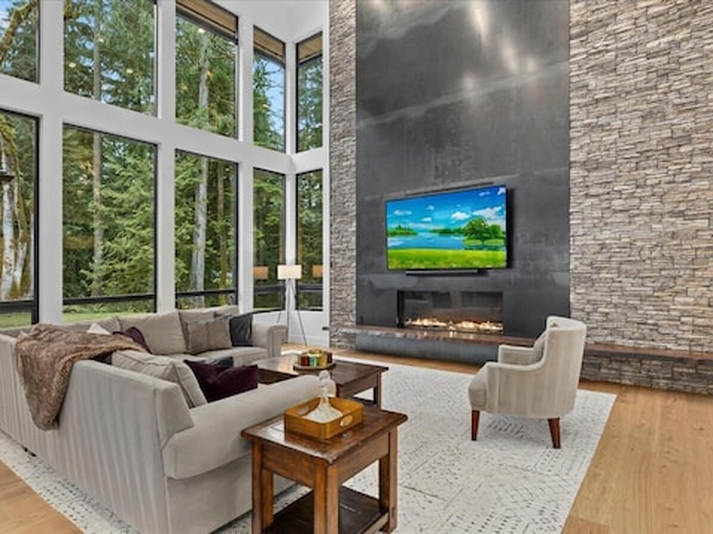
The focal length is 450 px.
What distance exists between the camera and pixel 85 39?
18.3 ft

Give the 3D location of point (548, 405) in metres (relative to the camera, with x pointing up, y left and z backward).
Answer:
(-0.94, -1.31, -2.92)

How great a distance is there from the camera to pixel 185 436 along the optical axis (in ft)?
6.14

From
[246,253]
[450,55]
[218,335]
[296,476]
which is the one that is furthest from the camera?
[246,253]

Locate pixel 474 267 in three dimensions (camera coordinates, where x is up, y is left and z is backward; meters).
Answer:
(0.00, -1.48, -5.46)

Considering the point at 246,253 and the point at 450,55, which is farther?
the point at 246,253

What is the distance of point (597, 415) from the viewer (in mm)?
3510

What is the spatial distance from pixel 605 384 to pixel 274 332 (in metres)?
3.60

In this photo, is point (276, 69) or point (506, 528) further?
point (276, 69)

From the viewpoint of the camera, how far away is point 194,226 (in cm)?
669

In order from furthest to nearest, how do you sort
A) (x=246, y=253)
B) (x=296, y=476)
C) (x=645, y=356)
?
1. (x=246, y=253)
2. (x=645, y=356)
3. (x=296, y=476)

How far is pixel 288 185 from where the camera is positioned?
7.84 meters

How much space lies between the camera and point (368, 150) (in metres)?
6.56

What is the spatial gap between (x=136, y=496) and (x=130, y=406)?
42 cm

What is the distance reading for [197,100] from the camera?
6.74 meters

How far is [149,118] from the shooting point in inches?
236

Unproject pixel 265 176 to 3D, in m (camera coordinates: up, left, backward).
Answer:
(1.51, 1.48, -7.63)

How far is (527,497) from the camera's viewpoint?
2.30m

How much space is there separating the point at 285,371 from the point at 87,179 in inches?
145

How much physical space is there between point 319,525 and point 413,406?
234 centimetres

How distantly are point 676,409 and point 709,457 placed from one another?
1.06 m

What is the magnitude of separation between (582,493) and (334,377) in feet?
5.92

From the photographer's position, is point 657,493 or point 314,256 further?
point 314,256
